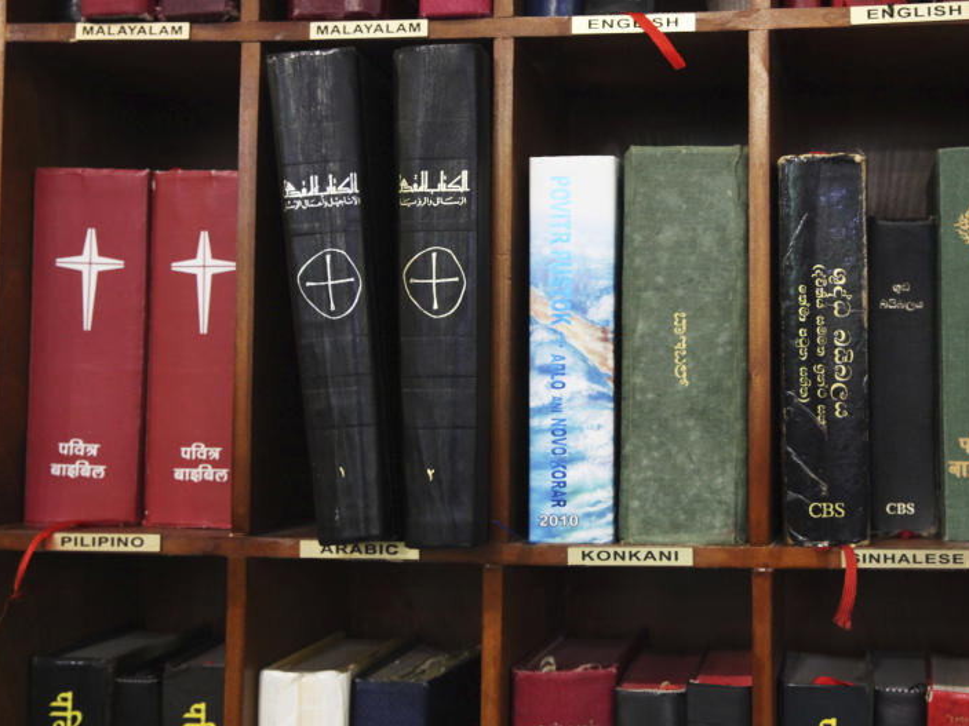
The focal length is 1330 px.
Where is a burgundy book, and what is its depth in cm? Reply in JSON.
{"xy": [192, 349], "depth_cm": 78.4}
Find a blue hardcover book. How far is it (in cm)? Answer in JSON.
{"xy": [571, 347], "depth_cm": 75.0}
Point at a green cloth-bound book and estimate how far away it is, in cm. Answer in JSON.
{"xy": [684, 347], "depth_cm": 74.5}
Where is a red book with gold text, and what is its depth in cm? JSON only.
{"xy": [86, 346], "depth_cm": 78.7}
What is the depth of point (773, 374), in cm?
75.7
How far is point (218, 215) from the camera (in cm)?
78.7
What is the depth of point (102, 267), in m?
0.790
